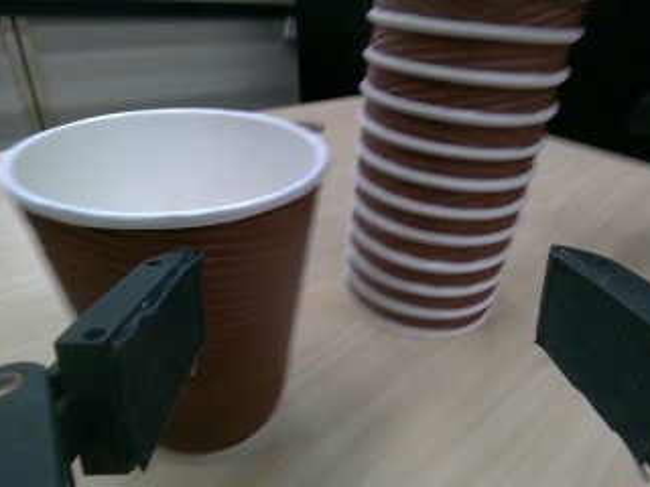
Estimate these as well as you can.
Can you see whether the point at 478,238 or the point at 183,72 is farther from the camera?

The point at 183,72.

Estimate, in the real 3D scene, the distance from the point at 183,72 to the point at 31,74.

I'd say 437mm.

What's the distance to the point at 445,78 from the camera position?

164mm, roughly.

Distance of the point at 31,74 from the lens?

Approximately 1198mm.

